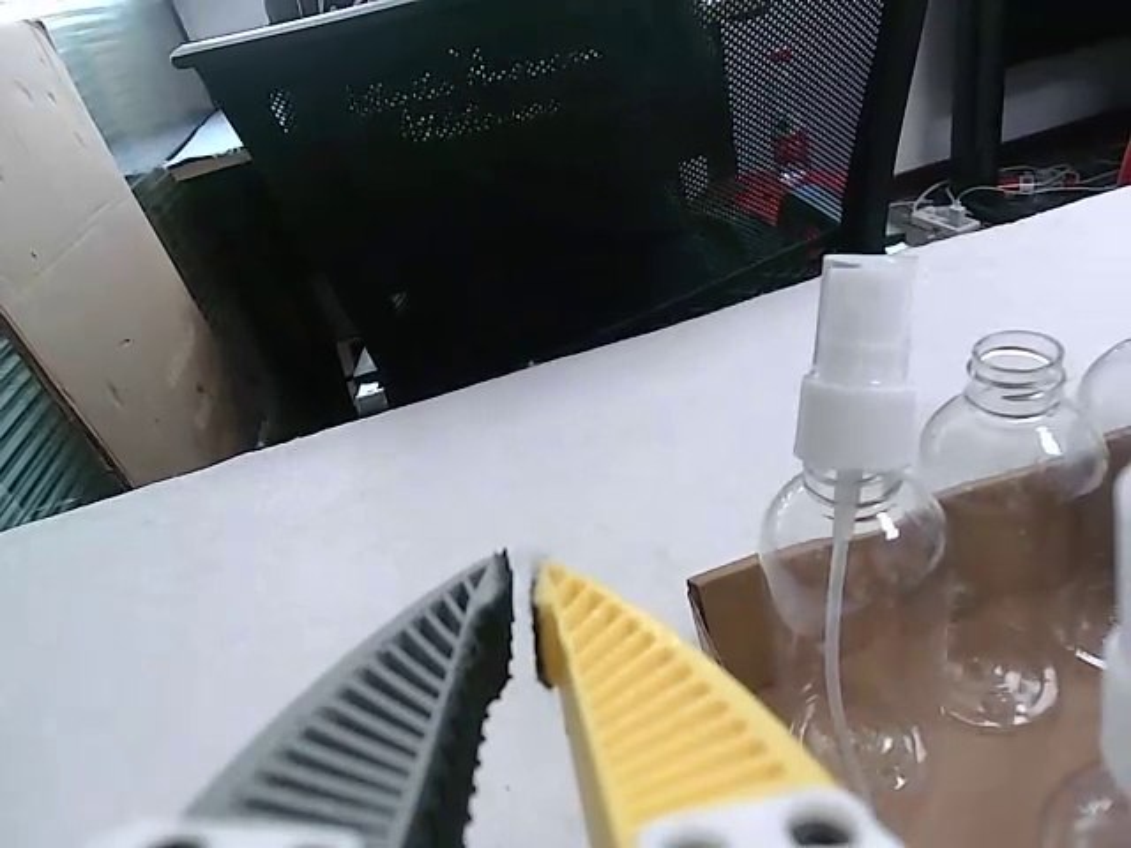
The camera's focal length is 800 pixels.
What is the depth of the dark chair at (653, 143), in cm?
59.8
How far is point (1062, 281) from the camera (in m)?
0.42
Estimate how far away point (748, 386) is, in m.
0.41
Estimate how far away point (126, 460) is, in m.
1.07
